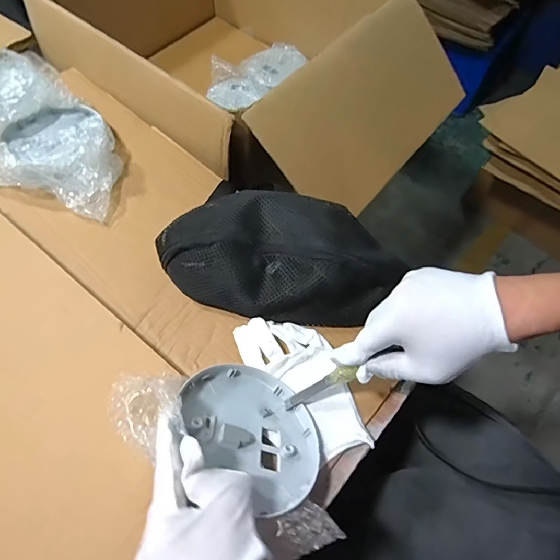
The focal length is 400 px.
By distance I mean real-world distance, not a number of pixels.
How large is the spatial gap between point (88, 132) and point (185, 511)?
1.402ft

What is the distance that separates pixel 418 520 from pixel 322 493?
147mm

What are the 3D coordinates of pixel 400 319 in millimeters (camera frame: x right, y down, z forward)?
(93, 31, 307)

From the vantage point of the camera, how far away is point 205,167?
1.794 feet

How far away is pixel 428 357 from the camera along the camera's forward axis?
300mm

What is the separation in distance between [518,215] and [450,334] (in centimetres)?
117.9

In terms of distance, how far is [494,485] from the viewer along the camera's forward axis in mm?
427

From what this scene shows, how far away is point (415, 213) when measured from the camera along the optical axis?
4.428ft

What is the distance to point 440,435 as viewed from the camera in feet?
1.61

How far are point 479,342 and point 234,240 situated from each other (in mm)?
246

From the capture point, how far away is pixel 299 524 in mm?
305

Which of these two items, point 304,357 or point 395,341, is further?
point 304,357

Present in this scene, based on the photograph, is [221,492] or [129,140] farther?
[129,140]

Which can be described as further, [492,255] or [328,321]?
[492,255]

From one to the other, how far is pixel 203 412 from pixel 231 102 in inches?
24.28

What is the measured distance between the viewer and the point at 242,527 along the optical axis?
0.26 meters

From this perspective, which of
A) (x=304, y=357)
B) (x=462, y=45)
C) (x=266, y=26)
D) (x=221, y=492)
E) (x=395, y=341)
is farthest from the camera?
(x=462, y=45)

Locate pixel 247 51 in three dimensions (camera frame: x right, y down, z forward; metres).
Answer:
(-0.074, -0.527, 0.917)

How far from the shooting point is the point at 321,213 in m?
0.46

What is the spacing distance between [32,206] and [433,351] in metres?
0.50

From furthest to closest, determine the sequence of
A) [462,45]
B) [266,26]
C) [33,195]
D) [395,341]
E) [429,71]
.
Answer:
[462,45], [266,26], [429,71], [33,195], [395,341]

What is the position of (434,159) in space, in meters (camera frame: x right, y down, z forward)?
(0.552, -0.429, 1.416)

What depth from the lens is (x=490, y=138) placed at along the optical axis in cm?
105.4
